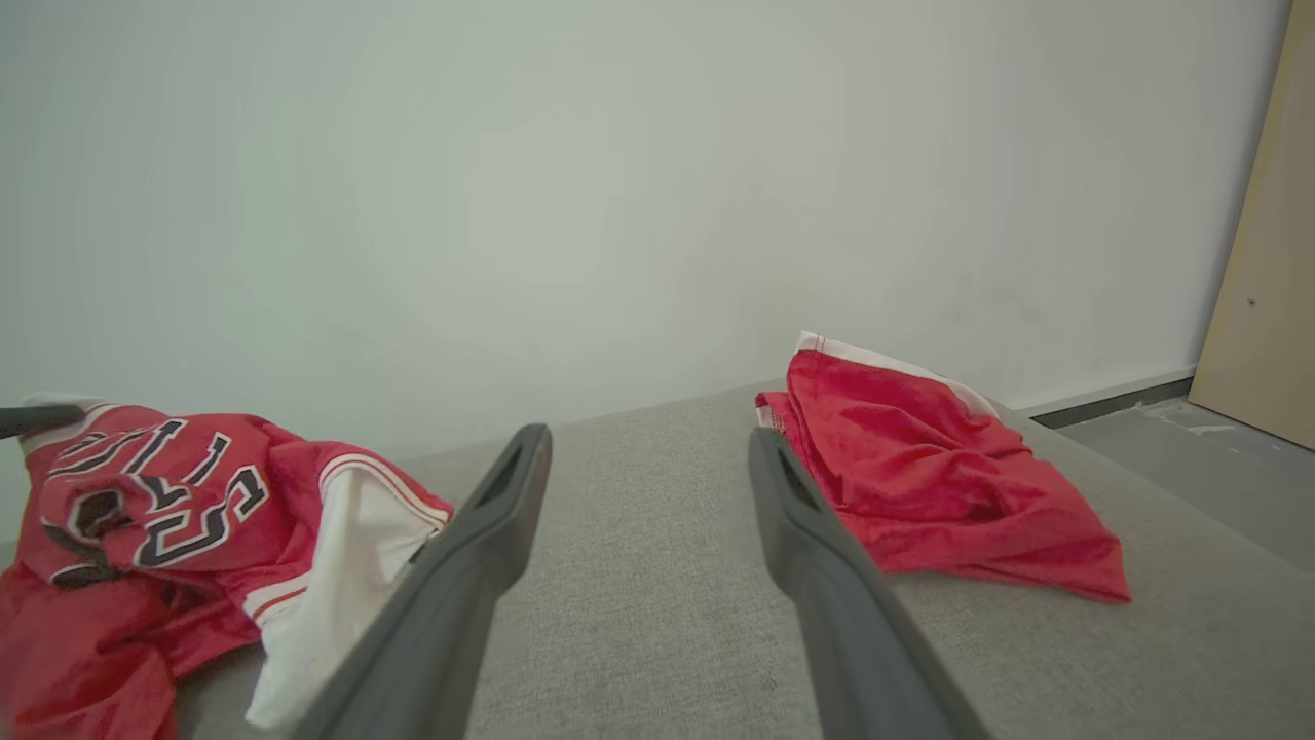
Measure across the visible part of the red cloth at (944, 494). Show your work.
Real size ≈ 17.9 cm
Edges: (797, 349), (1036, 584)
Size in pixels = √((1036 − 797)² + (584 − 349)²) = 335 px
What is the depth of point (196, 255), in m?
0.601
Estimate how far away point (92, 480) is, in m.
0.230
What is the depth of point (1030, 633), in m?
0.212
